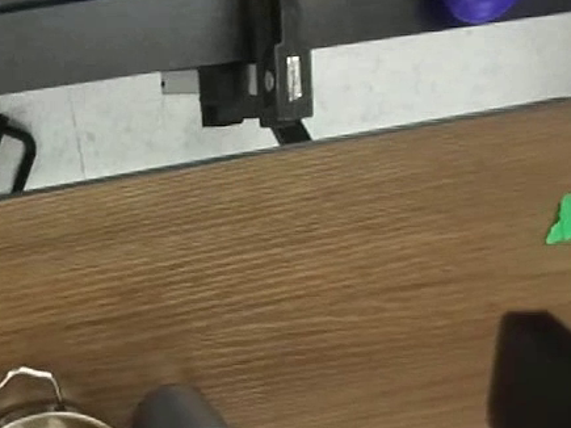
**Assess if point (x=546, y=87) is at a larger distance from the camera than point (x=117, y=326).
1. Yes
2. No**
1

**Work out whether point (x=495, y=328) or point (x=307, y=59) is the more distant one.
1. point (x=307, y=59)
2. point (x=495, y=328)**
2

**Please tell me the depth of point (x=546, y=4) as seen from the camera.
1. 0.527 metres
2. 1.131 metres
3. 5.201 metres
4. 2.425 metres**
1

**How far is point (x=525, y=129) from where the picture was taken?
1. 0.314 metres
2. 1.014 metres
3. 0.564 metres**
3

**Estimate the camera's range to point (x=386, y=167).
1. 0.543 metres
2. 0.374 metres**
1

